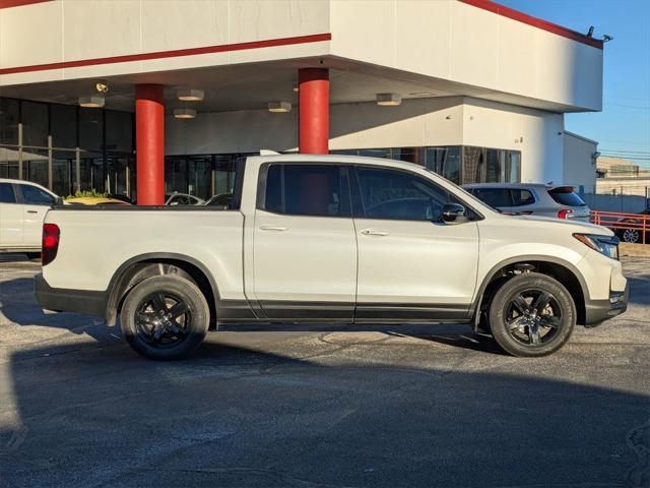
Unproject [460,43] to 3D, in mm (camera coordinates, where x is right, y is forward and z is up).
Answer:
(3730, 22172, 5517)

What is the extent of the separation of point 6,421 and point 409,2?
16841 millimetres

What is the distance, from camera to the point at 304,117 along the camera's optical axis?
65.8ft

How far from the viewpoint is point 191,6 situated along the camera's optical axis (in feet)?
66.1

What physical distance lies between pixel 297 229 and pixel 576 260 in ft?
9.02

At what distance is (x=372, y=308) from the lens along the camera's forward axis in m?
7.72

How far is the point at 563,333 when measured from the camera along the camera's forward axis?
7926mm

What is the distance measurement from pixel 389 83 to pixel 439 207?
51.1 feet

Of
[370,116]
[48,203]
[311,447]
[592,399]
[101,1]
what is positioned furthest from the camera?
[370,116]

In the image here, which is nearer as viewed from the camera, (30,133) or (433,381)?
(433,381)

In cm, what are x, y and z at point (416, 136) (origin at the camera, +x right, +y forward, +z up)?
(298, 2612, 347)

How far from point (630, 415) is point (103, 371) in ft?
15.1

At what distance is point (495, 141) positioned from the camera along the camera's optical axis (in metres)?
26.5

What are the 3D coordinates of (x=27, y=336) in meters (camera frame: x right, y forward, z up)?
(-3.45, 9.35, -1.07)

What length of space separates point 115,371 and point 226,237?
162 centimetres

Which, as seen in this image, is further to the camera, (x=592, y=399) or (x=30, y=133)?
(x=30, y=133)

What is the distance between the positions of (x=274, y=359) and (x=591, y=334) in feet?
12.8

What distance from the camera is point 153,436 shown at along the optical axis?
18.0 ft

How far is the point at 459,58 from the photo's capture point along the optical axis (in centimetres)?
2220

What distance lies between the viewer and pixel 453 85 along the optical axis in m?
23.1

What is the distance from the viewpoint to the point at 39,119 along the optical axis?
28.1 metres

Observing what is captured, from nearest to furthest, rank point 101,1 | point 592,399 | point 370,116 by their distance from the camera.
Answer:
point 592,399, point 101,1, point 370,116

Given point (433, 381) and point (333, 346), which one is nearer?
point (433, 381)
